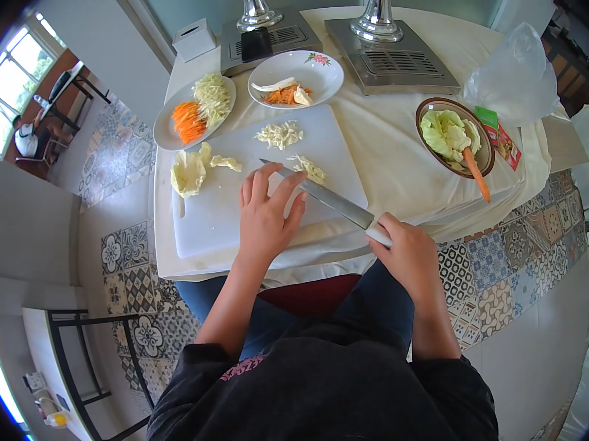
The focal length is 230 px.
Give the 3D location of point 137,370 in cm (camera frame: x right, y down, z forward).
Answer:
(-103.5, 95.5, 95.4)

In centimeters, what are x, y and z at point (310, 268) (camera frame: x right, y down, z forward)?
(7.6, 22.9, 105.6)

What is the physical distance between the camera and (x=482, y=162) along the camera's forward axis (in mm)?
311

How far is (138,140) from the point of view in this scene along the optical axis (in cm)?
154.0

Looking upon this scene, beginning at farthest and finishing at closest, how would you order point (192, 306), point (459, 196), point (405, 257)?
point (192, 306) → point (459, 196) → point (405, 257)

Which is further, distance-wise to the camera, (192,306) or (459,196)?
(192,306)

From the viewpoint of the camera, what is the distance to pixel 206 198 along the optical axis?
15.56 inches

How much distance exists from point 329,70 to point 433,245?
0.411 meters

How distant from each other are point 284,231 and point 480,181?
32.5 cm

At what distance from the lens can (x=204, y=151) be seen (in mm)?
403

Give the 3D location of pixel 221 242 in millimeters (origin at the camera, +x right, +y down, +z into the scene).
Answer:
(-127, 37, 379)

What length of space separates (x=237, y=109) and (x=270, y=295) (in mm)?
503

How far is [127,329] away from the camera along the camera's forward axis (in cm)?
100.9

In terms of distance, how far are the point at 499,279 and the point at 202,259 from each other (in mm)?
1506

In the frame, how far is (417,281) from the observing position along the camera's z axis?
25.8 centimetres

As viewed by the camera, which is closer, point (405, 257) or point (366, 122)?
point (405, 257)

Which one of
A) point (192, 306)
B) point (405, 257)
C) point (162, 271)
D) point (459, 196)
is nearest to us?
point (405, 257)

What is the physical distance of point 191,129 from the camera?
16.29 inches

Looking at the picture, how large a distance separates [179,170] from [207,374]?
34.5 centimetres

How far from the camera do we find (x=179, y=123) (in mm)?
413

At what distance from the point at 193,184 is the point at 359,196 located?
296 millimetres

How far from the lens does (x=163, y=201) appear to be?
0.419m
